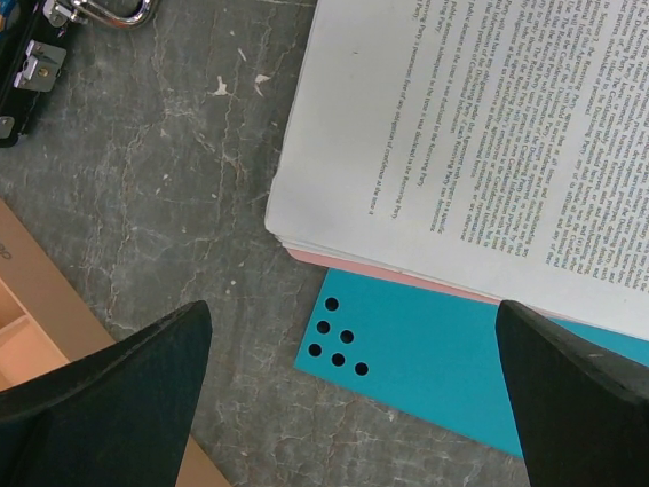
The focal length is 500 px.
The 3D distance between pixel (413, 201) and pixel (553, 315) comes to 10 centimetres.
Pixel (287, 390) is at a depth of 33 centimetres.
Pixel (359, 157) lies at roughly 27 centimetres from the camera.
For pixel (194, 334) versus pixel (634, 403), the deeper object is pixel (194, 334).
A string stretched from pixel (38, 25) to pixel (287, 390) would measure 25 centimetres.
